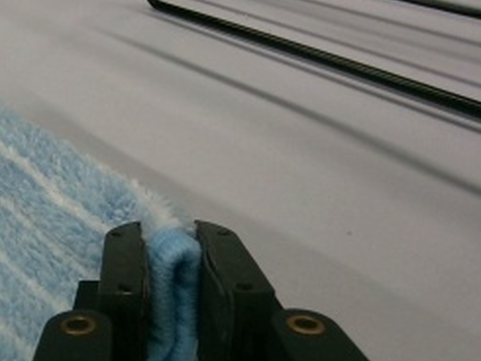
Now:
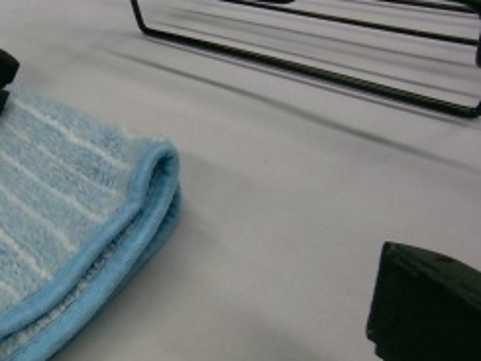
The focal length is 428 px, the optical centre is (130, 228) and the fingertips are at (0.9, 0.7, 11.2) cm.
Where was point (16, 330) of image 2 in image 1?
out of view
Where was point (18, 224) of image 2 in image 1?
out of view
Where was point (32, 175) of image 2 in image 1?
out of view
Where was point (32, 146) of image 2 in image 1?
out of view
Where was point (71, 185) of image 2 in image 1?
[59, 278]
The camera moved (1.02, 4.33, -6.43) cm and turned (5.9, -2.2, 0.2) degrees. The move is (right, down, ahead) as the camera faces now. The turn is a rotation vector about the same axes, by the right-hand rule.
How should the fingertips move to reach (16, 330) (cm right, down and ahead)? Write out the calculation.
In image 1: out of view, so can't triangulate
Depth by eye ~ 14.7 cm
Right of the camera = (x - centre x) * depth / focal length = (16 - 130) * 14.7 / 428 = -3.9 cm
Down from the camera = (y - centre y) * depth / focal length = (330 - 228) * 14.7 / 428 = 3.5 cm
From the fingertips = (right, down, depth) - fingertips = (-3.9, 3.5, 14.7) - (0.9, 0.7, 11.2) = (-4.8, 2.8, 3.5) cm
Between the fingers? no
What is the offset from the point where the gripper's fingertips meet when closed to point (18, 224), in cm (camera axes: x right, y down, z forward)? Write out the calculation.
In image 1: out of view, so can't triangulate
Depth by eye ~ 18.1 cm
Right of the camera = (x - centre x) * depth / focal length = (18 - 130) * 18.1 / 428 = -4.7 cm
Down from the camera = (y - centre y) * depth / focal length = (224 - 228) * 18.1 / 428 = -0.2 cm
From the fingertips = (right, down, depth) - fingertips = (-4.7, -0.2, 18.1) - (0.9, 0.7, 11.2) = (-5.6, -0.9, 6.9) cm
Between the fingers? no
